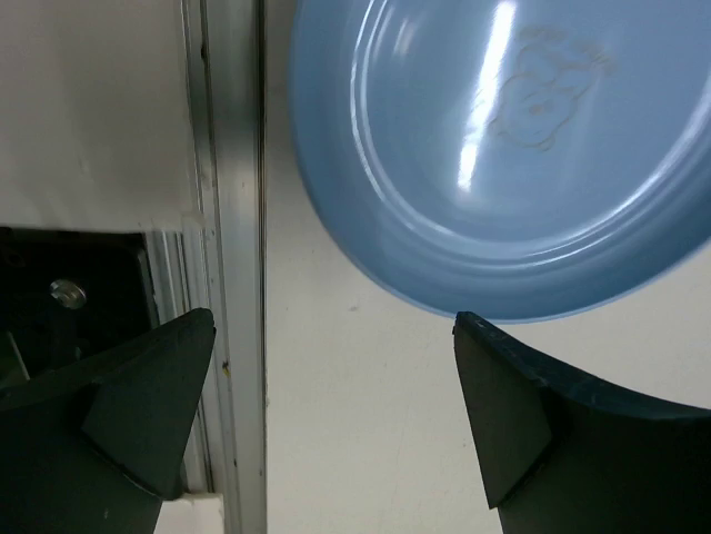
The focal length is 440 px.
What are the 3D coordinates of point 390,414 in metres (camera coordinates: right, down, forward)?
(0.027, 0.090, 0.275)

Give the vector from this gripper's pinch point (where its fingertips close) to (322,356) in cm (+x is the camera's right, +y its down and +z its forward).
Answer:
(-0.8, 3.1, 9.7)

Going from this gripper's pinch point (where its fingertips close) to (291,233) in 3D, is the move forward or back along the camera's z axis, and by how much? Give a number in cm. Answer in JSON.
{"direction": "forward", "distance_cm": 5.7}

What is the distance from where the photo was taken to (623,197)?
0.664 ft

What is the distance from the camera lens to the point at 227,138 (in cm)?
18.5

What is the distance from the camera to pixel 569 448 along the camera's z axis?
2.78 inches

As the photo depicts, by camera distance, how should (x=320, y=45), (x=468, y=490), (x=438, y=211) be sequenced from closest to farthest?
(x=320, y=45) < (x=438, y=211) < (x=468, y=490)

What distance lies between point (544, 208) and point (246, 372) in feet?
0.595

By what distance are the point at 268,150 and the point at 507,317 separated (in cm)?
13.6

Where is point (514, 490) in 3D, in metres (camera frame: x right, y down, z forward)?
(0.036, 0.047, 0.094)

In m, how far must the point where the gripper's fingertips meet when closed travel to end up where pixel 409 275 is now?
0.066

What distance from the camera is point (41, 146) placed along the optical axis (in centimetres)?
17.6

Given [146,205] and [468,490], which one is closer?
[146,205]

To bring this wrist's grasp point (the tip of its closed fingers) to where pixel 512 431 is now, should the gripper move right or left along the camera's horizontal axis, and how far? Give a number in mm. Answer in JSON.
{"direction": "right", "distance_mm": 42}

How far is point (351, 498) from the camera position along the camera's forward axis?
31.9 centimetres

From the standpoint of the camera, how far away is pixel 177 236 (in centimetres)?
20.9

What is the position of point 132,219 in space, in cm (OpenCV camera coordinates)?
(-9.6, -2.3, 19.4)

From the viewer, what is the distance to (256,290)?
22.5cm

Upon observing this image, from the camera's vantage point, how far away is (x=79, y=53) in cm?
16.1

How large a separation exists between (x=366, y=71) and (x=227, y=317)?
0.140m

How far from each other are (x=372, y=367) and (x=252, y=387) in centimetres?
7.3

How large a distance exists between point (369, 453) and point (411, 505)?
72mm

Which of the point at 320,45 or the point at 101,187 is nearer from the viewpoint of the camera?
the point at 320,45

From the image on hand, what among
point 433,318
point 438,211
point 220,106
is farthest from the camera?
point 433,318

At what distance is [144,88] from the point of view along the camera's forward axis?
0.168m

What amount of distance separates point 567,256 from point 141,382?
19.5cm
